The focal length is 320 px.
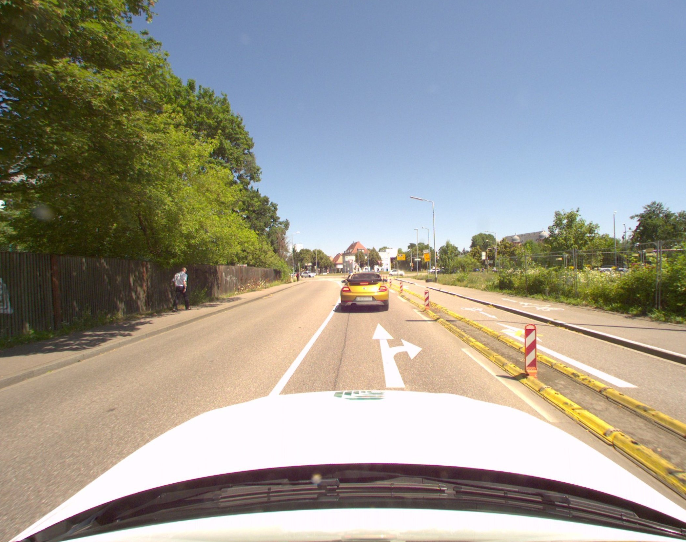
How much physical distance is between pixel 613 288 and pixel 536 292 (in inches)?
182

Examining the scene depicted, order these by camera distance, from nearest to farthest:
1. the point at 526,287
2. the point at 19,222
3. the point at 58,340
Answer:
the point at 58,340 < the point at 19,222 < the point at 526,287

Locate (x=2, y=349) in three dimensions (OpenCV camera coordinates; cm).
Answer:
(-688, 157, 673)

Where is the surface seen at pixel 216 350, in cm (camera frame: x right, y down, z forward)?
(-257, 160, 659)

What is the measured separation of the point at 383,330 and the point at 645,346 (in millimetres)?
5092

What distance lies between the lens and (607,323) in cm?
753

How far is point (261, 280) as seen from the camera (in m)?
31.4

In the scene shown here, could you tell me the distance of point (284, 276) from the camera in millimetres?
43386

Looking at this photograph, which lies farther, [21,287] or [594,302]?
[594,302]

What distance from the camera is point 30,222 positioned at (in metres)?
11.8

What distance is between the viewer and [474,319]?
9.31 meters

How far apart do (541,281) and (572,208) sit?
11.5 meters

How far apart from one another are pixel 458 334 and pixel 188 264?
1388cm

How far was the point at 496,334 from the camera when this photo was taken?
22.8 ft

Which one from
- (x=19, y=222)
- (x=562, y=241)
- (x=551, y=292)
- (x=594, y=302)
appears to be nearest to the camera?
(x=594, y=302)

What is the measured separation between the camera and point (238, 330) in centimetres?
894

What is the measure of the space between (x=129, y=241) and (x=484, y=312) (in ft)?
49.0

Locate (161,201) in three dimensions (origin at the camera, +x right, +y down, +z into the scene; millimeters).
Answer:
(-4823, -1840, 8657)

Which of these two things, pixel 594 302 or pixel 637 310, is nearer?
pixel 637 310

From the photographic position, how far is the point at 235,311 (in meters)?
13.9

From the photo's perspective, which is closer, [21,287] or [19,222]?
[21,287]

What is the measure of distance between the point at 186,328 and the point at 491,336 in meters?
8.28

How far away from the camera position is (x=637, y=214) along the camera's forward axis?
48.6m
